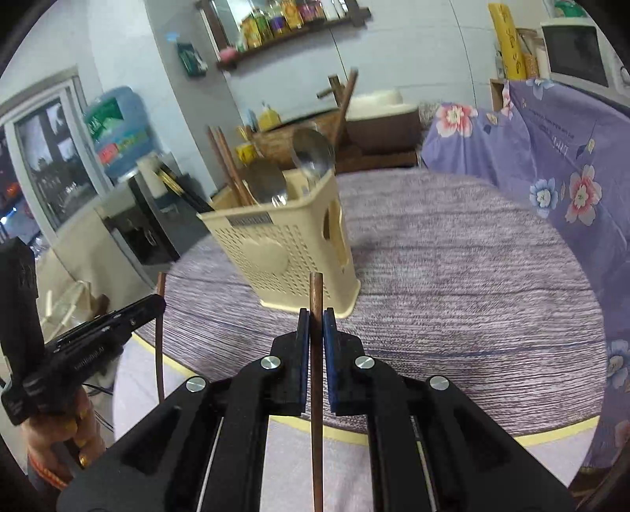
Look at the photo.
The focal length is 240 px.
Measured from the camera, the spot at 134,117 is 0.682 m away.
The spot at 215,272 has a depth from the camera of 0.432 m.
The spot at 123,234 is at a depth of 0.893 m.
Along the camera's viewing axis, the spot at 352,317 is 0.268 m out.
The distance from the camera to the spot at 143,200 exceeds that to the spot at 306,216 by 0.567 m.
